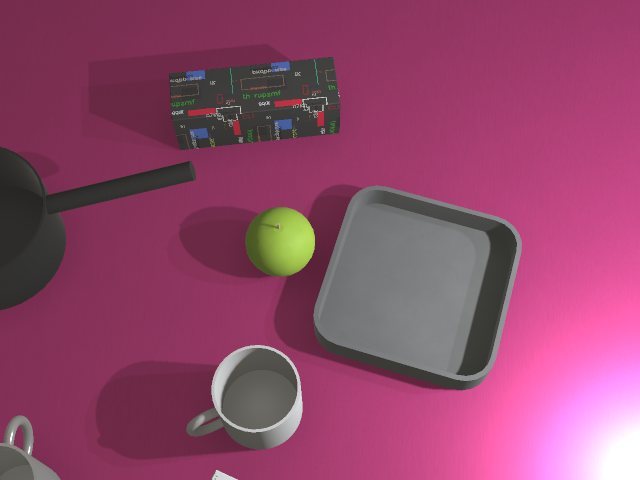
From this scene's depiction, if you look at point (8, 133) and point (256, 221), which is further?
point (8, 133)

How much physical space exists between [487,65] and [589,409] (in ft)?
1.515

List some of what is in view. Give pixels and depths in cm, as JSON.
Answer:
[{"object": "tray", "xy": [418, 287], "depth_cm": 104.1}]

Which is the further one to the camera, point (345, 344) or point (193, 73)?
point (193, 73)

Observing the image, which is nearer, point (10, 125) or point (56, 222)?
point (56, 222)

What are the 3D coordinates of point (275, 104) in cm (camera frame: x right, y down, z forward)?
(-5.3, -16.1, 106.7)

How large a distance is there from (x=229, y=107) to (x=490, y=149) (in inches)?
12.92

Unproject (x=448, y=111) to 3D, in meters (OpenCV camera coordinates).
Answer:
(0.164, -0.164, 1.144)

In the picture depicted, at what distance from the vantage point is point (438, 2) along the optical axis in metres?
1.217

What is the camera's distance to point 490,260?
41.52 inches

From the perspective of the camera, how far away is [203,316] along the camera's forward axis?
1031 mm

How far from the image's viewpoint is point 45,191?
99.7cm

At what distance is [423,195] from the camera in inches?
43.08

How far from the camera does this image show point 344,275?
1048mm

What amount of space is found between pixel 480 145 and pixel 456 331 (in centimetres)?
25.0

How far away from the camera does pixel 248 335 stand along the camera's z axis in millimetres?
1021

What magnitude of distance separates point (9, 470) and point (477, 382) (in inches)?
20.12

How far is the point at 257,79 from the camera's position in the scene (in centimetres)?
108.2
